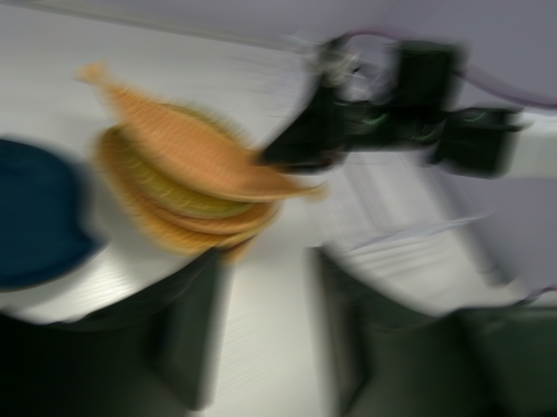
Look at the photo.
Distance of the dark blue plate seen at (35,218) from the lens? Maybe 33.5 centimeters.
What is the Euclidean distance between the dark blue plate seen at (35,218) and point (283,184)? Roughly 26.6 centimeters in a straight line.
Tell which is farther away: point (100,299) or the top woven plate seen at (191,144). The top woven plate seen at (191,144) is further away.
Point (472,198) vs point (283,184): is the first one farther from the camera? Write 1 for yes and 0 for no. 1
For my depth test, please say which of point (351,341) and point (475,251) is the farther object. Probably point (475,251).
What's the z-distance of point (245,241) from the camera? Looks like 40.4 centimeters.
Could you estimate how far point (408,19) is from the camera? Point (408,19) sits about 84.1 centimeters away.
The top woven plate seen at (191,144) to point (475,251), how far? 69.5 centimeters or so.
